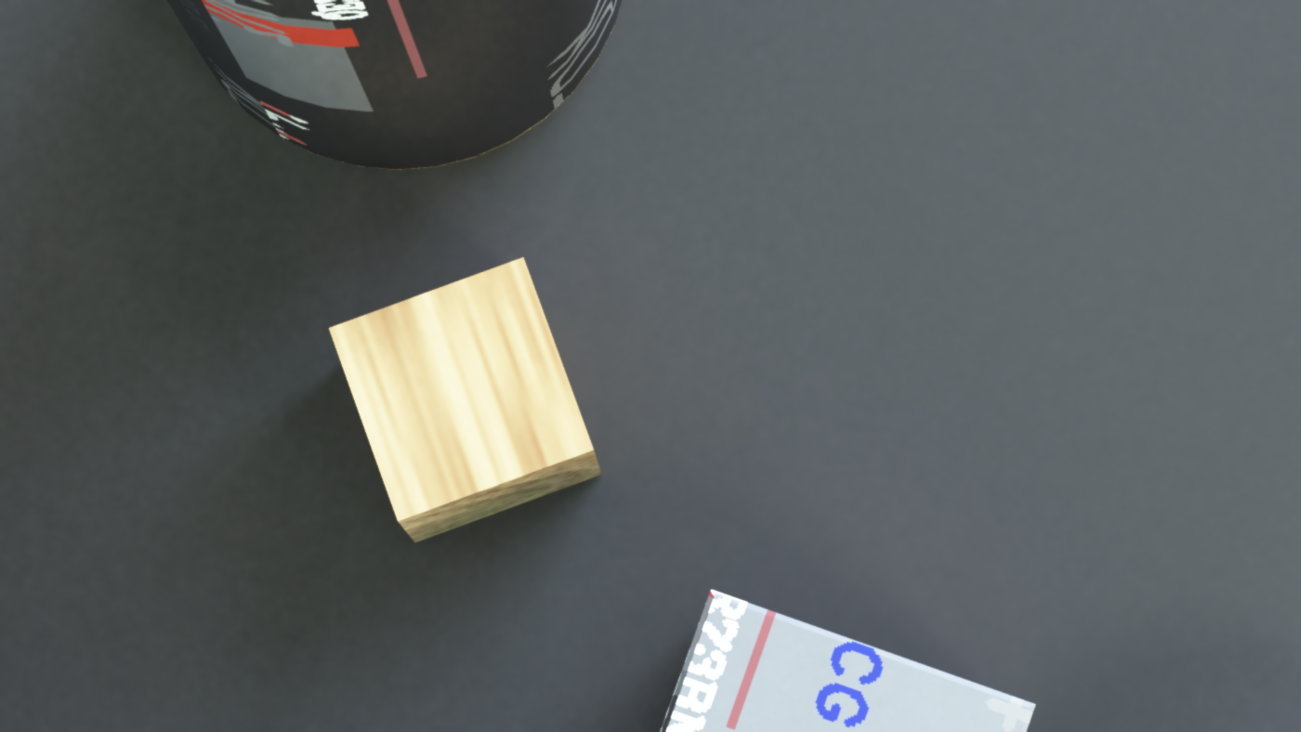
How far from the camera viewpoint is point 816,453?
615 millimetres

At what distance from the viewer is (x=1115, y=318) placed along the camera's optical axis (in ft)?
2.02

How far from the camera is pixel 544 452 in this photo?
0.59 meters

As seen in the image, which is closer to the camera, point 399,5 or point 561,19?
point 399,5

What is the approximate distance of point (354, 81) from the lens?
1.830ft

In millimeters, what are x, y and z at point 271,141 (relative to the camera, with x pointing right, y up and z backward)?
(-55, 32, -624)

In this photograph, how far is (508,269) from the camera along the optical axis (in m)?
0.59

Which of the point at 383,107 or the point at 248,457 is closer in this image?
the point at 383,107

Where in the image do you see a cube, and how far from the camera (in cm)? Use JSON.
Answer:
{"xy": [465, 400], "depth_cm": 58.9}

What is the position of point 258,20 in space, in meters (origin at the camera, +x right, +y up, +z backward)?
(-0.048, 0.042, -0.530)

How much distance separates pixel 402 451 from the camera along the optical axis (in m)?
0.59

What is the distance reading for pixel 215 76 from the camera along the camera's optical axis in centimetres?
62.1

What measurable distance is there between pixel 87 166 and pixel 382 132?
0.06 meters

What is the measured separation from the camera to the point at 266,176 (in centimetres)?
62.3

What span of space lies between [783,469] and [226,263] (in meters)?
0.09

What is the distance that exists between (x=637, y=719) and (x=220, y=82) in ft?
0.35

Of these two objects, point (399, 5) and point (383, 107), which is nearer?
point (399, 5)

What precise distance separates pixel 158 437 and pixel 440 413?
0.05 meters
